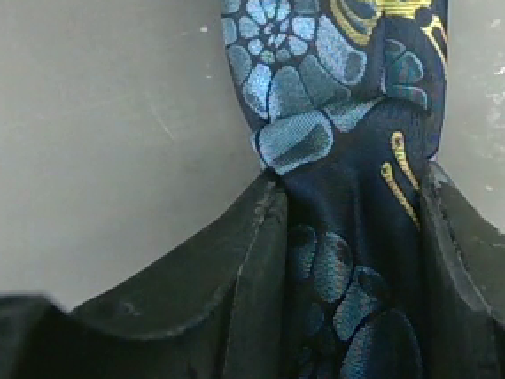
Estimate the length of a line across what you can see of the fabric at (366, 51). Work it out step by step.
Real size ≈ 4.3 cm
Edges: (226, 53), (444, 50)
Apparent size = sqrt((444 - 226)^2 + (53 - 50)^2) = 218 px
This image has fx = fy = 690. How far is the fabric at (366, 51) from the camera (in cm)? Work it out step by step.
Depth = focal length * real size / apparent size = 690 * 4.3 / 218 = 13.6 cm
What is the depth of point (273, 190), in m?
0.125
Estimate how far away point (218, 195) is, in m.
0.155
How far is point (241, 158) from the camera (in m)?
0.153
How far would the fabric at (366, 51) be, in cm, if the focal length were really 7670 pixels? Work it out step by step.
Depth = focal length * real size / apparent size = 7670 * 4.3 / 218 = 151.3 cm
